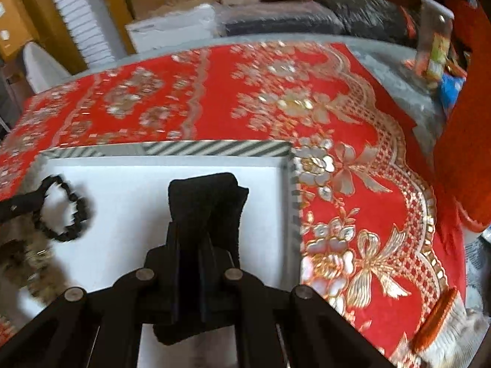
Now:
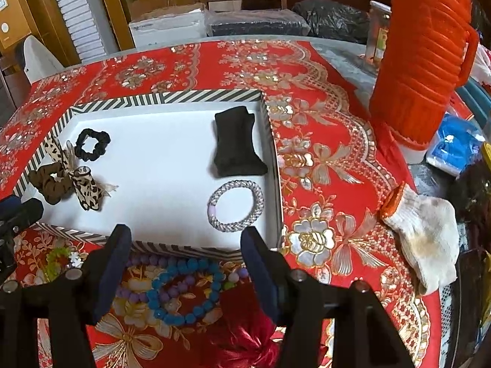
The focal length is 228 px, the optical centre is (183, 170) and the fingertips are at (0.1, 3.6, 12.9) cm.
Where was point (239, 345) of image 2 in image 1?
out of view
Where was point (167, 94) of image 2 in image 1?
[150, 145]
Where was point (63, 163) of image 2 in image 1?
[25, 244]
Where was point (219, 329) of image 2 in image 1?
out of view
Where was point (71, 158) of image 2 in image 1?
[36, 237]
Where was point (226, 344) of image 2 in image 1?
out of view
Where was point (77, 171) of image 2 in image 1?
[38, 256]
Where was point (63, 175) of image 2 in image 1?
[24, 259]
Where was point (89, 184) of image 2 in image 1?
[44, 275]
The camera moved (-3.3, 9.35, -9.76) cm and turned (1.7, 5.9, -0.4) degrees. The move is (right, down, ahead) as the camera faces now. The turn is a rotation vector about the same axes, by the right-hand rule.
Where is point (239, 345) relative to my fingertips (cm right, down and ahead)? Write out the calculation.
In image 1: out of view, so can't triangulate
Depth by eye ~ 12.6 cm
Right of the camera ~ 4.1 cm
Down from the camera ~ 12.7 cm
From the fingertips = (right, down, depth) - fingertips = (4.1, 12.7, 12.6) - (0.1, 3.6, 12.9) = (4.0, 9.1, -0.3) cm
Between the fingers? no
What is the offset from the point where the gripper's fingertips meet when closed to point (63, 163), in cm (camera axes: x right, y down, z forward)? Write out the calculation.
In image 1: (25, 244)
Lens distortion: too large to triangulate
Depth by eye ~ 27.1 cm
Right of the camera ~ -15.9 cm
Down from the camera ~ -0.9 cm
From the fingertips = (right, down, depth) - fingertips = (-15.9, -0.9, 27.1) - (0.1, 3.6, 12.9) = (-16.0, -4.5, 14.2) cm
Between the fingers? no
